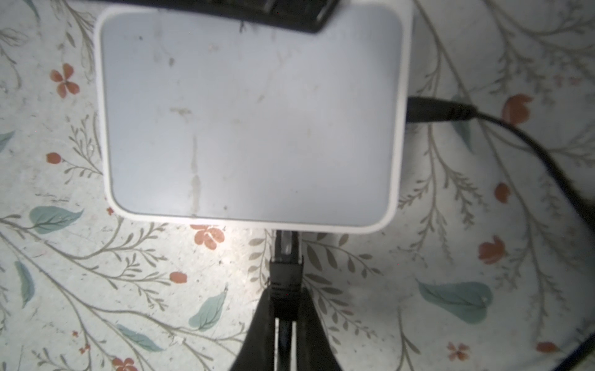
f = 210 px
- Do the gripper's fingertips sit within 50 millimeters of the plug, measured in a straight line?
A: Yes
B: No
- A
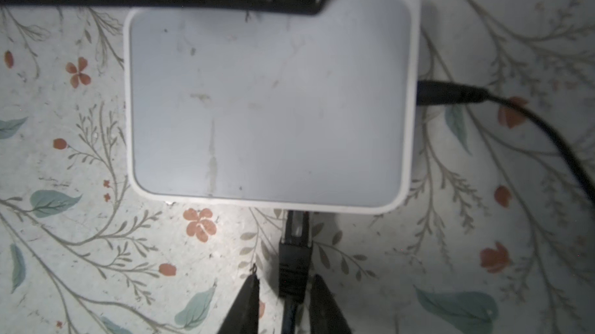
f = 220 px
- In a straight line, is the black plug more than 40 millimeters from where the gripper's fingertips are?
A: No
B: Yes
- A
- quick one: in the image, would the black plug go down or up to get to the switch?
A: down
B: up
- B
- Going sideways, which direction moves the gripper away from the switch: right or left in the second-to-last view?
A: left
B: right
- B
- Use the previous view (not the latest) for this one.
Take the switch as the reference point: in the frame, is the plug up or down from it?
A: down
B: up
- A
